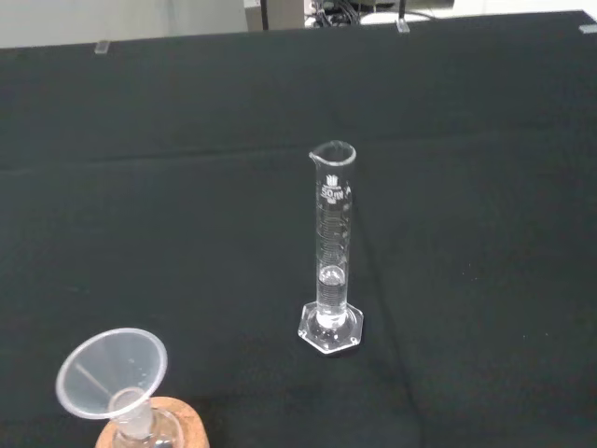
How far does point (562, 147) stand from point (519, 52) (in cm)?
24.8

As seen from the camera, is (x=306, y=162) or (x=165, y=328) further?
(x=306, y=162)

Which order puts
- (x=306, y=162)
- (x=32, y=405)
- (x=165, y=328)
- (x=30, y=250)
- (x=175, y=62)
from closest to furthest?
(x=32, y=405)
(x=165, y=328)
(x=30, y=250)
(x=306, y=162)
(x=175, y=62)

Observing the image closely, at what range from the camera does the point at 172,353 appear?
1.662ft

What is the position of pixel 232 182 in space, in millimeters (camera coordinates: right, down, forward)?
(-81, -51, 680)

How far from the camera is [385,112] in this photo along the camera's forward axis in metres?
0.781

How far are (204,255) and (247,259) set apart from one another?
46 millimetres

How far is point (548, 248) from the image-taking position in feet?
1.936

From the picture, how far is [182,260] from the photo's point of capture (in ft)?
1.929

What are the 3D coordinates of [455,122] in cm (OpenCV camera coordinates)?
(20.6, -13.6, 76.1)

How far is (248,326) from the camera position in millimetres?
526

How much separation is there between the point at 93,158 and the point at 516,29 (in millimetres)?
701

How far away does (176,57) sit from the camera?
0.909 meters

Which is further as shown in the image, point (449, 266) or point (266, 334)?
point (449, 266)

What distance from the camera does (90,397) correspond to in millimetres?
350

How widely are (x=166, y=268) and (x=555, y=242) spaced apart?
0.402 m

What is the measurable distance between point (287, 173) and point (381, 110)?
184 millimetres

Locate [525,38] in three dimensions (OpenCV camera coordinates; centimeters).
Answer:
(36.2, -30.1, 92.7)

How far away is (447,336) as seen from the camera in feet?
1.686

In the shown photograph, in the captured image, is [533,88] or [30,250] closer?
[30,250]

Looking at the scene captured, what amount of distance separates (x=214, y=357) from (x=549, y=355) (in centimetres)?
29.2

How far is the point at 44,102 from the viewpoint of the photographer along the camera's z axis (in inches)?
32.15

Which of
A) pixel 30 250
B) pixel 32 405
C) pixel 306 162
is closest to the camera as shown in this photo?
pixel 32 405
